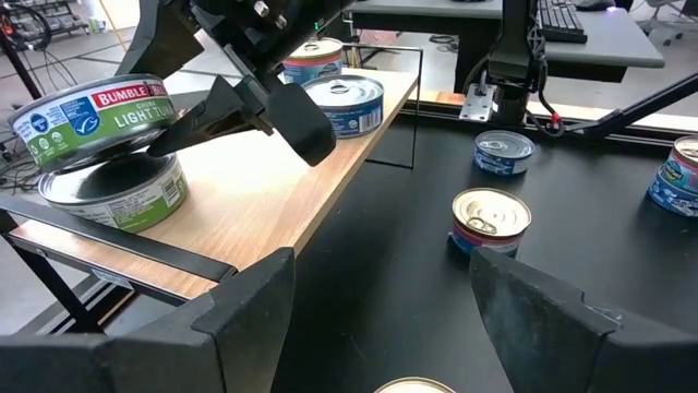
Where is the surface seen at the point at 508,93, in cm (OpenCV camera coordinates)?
(27.0, -18.3, 60.4)

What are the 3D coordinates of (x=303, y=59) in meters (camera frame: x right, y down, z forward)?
(-0.057, -0.164, 0.413)

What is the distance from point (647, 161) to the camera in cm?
54.3

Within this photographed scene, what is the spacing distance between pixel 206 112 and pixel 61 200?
4.18 inches

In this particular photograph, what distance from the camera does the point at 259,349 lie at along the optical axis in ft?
0.25

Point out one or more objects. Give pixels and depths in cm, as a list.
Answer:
- blue-label can (347, 100): 32.4 cm
- shelf (274, 190): 27.3 cm
- bench (589, 274): 37.8 cm

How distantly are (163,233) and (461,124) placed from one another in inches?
22.13

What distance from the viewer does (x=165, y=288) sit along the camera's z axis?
0.20 meters

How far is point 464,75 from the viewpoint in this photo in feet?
3.08

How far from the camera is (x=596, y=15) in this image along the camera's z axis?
1074mm

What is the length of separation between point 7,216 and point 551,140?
2.288ft

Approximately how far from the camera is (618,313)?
0.211 feet

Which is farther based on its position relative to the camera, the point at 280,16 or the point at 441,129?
the point at 441,129

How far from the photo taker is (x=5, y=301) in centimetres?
138.7

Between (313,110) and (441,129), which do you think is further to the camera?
(441,129)

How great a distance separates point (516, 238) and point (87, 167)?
0.39m

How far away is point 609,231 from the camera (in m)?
0.43

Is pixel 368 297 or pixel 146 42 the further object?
pixel 368 297
